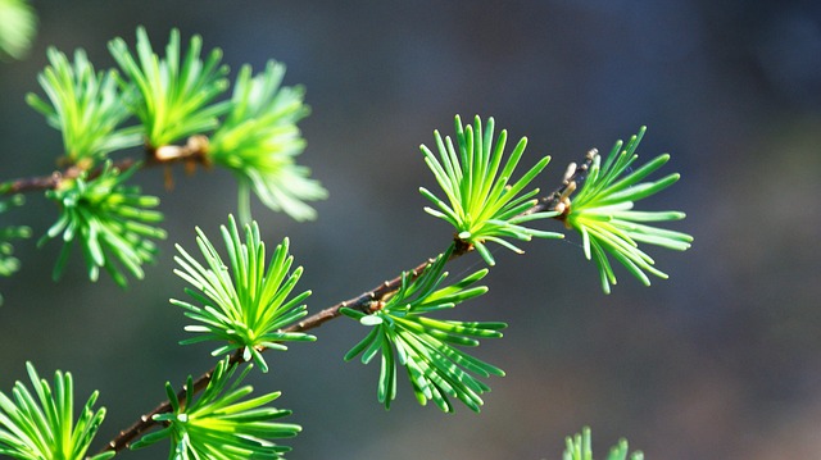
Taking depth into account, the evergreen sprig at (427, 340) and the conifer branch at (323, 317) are 20 mm apart.
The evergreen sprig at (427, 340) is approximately 30 mm in width.
